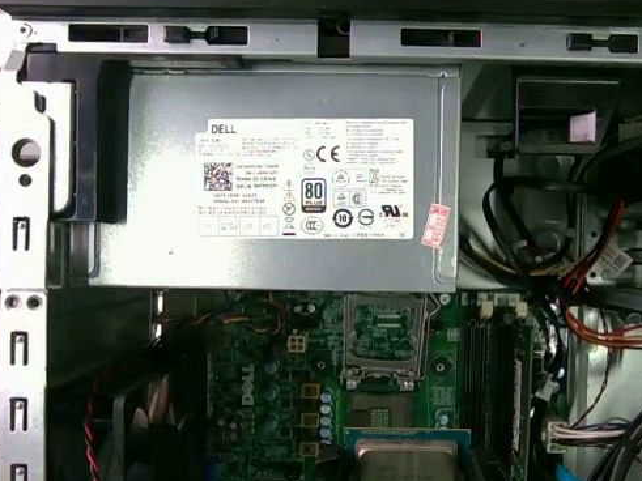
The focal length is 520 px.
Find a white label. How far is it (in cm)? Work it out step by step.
Position in the image: (280, 178)
Endpoints: (195, 179), (413, 179)
Size in the image = 413 - 195 = 218 px
Actual size ≈ 7.7 cm
Distance from the camera = focal length * actual size / size in the image = 520 * 7.7 / 218 = 18.4 cm
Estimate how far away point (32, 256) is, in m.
0.17
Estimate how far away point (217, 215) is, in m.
0.18
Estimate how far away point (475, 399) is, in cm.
32.4
